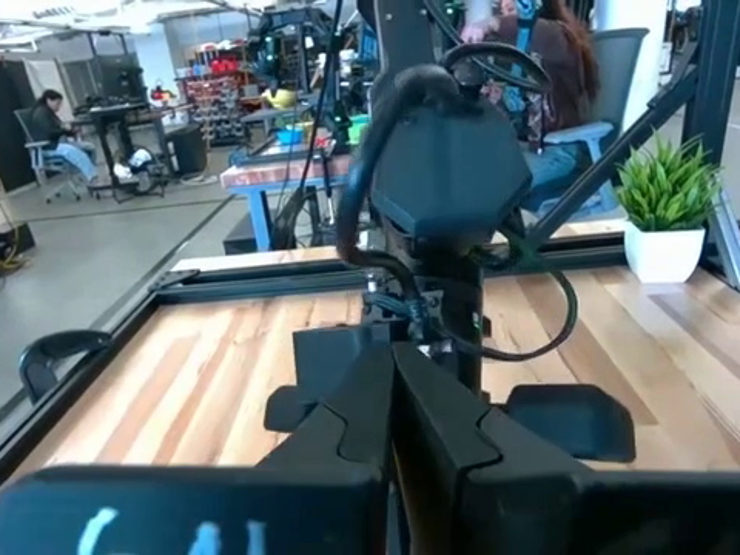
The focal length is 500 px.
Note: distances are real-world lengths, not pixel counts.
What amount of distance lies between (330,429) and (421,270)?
7.49 inches

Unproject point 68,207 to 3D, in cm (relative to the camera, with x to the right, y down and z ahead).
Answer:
(-316.2, -73.5, 509.6)

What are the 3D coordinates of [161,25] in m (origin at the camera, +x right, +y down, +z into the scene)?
(-1.949, -2.349, 4.569)

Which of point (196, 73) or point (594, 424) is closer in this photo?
point (594, 424)

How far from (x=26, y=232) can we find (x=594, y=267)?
15.340 ft

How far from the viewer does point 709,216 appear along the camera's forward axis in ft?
1.947

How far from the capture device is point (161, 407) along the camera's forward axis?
487 mm

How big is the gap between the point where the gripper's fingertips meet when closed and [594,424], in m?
0.114

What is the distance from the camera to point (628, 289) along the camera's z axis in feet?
1.972

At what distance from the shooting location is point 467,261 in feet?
0.830

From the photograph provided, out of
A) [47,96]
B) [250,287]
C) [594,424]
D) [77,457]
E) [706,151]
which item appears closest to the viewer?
[594,424]

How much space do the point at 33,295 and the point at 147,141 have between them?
219.1 centimetres

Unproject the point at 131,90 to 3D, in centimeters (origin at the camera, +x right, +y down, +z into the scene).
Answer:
(-225.4, -177.1, 462.6)

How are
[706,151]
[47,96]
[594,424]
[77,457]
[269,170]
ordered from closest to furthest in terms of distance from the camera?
[594,424] → [77,457] → [706,151] → [269,170] → [47,96]

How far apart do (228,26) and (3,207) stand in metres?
2.654

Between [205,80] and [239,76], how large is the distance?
1.072ft

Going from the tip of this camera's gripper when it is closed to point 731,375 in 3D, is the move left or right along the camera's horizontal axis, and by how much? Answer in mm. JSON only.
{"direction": "right", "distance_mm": 304}

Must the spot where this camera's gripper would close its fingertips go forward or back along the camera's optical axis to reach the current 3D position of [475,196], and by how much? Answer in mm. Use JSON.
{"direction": "forward", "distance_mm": 96}

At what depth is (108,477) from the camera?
3.3 centimetres

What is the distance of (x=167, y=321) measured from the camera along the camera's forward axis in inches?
26.37

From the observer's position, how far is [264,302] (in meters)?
0.685

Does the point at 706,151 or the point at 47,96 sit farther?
the point at 47,96

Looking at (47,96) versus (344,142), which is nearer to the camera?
(344,142)

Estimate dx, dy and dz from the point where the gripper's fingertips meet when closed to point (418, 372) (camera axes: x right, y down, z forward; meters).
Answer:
(0.002, -0.003, -0.021)

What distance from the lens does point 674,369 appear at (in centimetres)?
45.3

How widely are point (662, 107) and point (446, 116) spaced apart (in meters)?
0.493

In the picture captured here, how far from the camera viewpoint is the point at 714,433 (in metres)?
0.375
